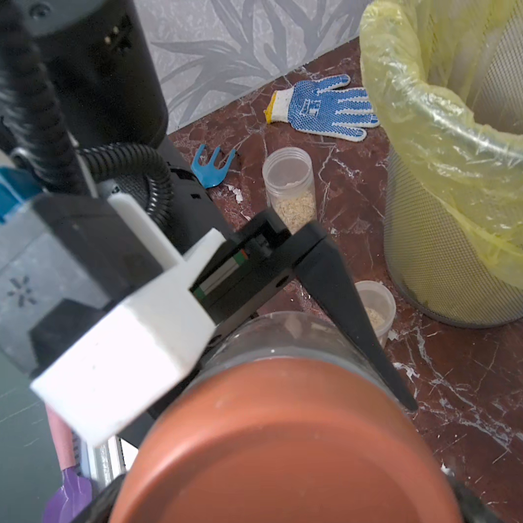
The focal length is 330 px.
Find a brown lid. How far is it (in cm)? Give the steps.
Pixel: (286, 486)
Edge pixels: (128, 474), (443, 474)
Span in the image = 443 - 128 = 315 px
Actual span: about 6.7 cm
Distance = focal length * actual span / span in the image = 330 * 6.7 / 315 = 7.0 cm
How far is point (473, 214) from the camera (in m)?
0.238
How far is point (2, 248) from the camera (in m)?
0.065
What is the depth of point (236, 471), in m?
0.067
